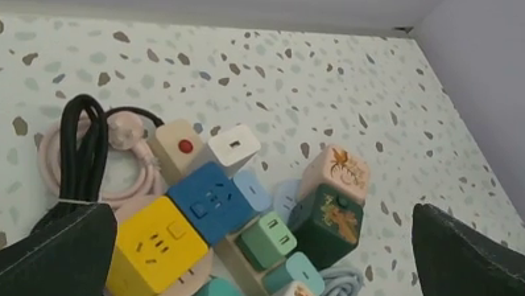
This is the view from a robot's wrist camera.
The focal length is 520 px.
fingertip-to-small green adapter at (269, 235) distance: 12.7 in
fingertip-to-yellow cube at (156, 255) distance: 10.3 in
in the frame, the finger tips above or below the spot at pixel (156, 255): above
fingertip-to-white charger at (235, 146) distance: 13.2 in
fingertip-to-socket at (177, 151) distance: 15.0 in
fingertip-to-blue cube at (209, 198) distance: 11.6 in
